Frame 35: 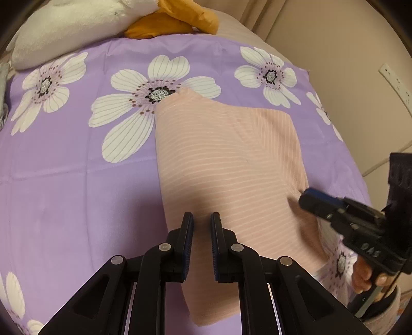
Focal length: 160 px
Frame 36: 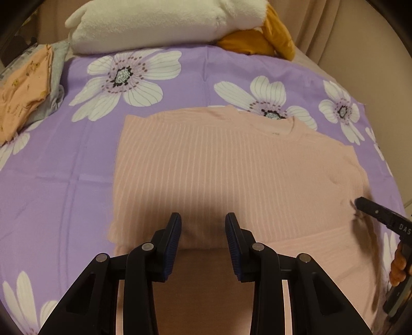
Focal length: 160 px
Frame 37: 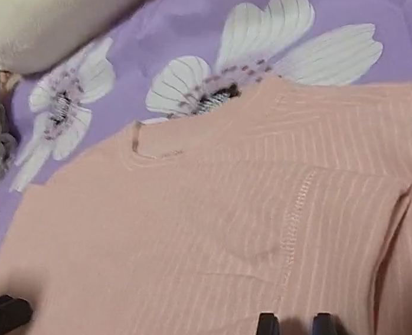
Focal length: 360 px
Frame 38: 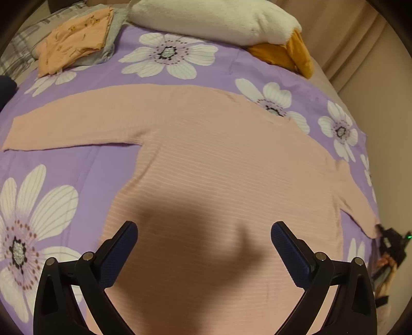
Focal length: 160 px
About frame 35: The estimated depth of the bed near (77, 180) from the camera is 14.6 cm.
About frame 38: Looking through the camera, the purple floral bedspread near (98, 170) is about 16.1 cm away.
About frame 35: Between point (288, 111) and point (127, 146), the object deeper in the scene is point (288, 111).
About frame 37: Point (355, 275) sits 10.9 cm from the camera.
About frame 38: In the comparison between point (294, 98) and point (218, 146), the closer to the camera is point (218, 146).
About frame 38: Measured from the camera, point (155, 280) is 12.4 cm away.
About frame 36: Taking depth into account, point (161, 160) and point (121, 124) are 10.2 cm apart.
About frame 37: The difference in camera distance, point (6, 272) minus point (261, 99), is 4.4 cm.
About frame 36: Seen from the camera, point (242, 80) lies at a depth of 27.7 cm.
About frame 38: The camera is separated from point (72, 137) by 16.3 cm.
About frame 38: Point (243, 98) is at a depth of 28.9 cm.
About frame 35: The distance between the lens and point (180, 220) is 12.8 cm.
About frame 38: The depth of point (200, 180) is 18.6 cm.
